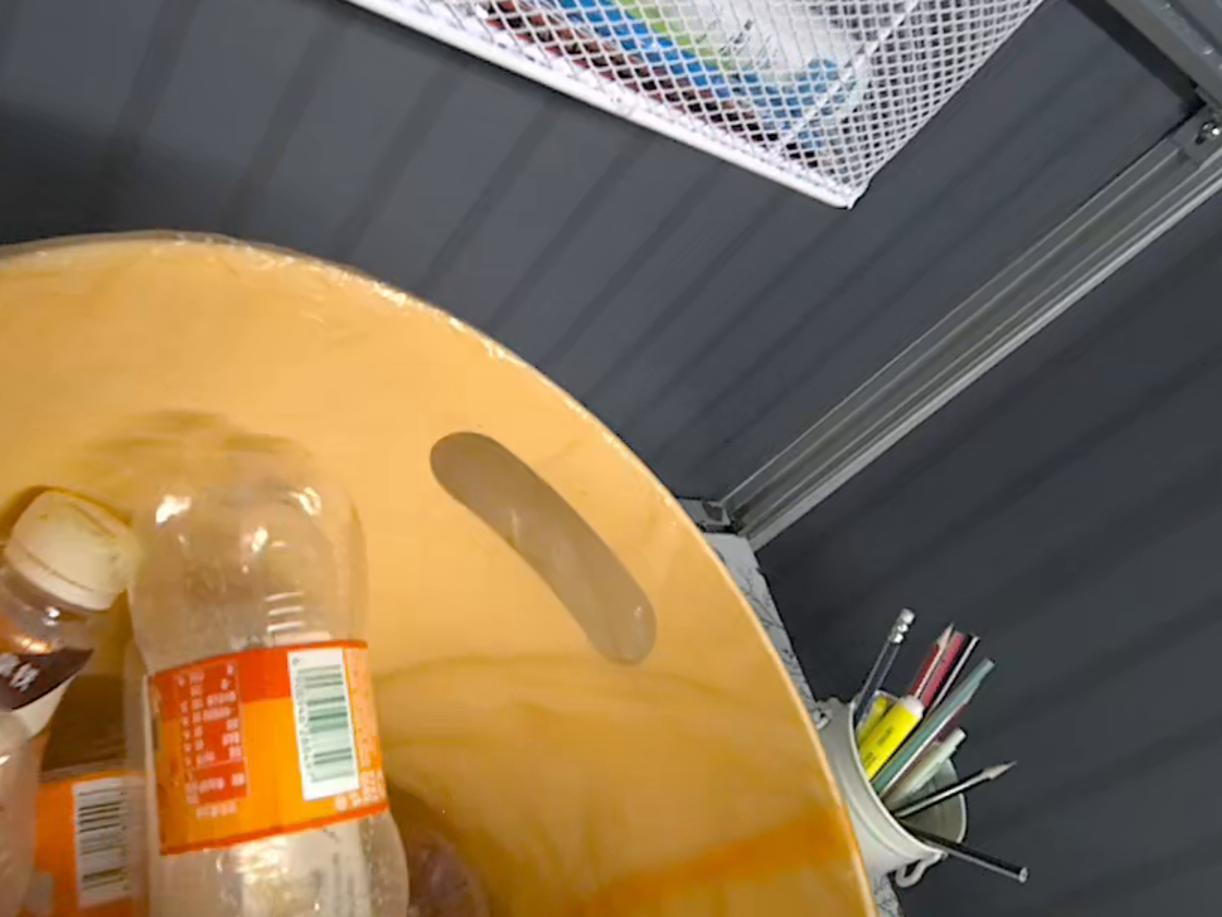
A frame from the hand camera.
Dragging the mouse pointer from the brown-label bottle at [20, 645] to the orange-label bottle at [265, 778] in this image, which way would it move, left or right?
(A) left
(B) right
B
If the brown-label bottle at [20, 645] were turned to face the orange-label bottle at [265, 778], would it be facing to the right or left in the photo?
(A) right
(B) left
A
